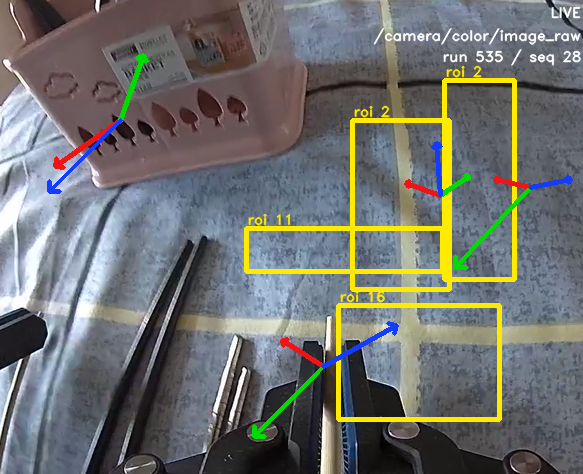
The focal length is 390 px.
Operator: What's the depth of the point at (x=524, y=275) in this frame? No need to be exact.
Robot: 133 mm.
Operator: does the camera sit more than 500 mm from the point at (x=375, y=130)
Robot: No.
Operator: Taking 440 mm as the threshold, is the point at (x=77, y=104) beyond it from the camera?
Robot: No.
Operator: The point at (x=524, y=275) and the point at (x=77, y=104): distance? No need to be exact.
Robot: 237 mm.
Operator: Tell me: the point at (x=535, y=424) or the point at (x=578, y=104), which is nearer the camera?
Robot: The point at (x=535, y=424).
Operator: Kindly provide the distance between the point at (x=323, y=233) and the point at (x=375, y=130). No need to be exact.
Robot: 69 mm.
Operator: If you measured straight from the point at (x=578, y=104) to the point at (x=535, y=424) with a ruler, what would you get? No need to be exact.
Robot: 183 mm.
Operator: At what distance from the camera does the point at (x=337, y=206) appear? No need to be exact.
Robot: 176 mm.
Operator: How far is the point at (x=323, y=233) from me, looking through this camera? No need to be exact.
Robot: 169 mm.
